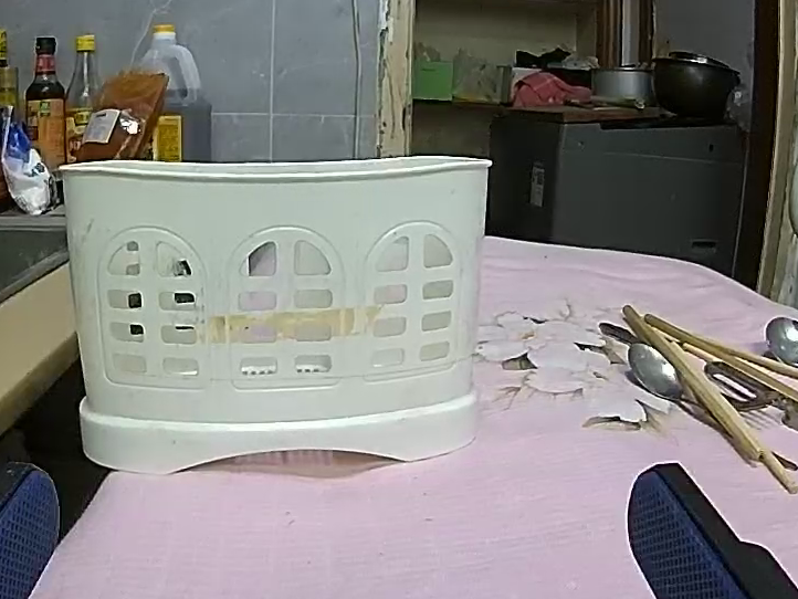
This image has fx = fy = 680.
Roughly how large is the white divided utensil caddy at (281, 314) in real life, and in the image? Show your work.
Physical span ≈ 17.2 cm
Edges: (77, 318), (476, 311)
Span in pixels = √((476 - 77)² + (318 - 311)²) = 399 px
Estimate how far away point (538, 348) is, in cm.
41.0
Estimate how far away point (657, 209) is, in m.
1.365
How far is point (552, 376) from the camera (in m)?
0.369
